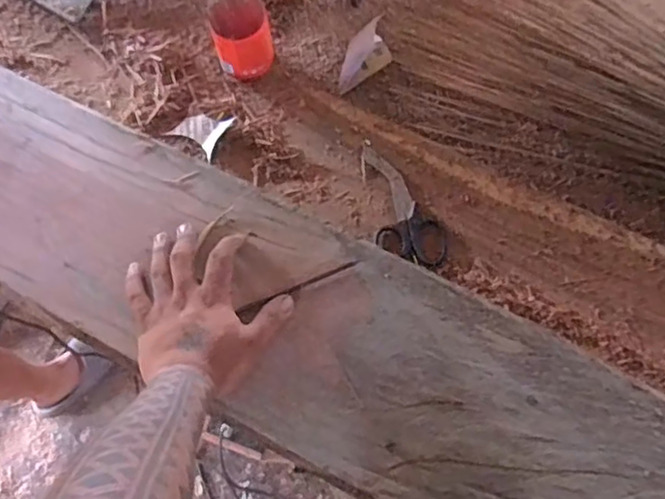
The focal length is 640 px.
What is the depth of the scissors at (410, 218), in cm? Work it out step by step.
Opposite edges: (360, 152), (447, 260)
Physical size across the view ≈ 16.9 cm
Size in pixels = √((447 − 360)² + (260 − 152)²) = 139 px
Distance = focal length × physical size / size in pixels = 640 × 16.9 / 139 = 77.8 cm
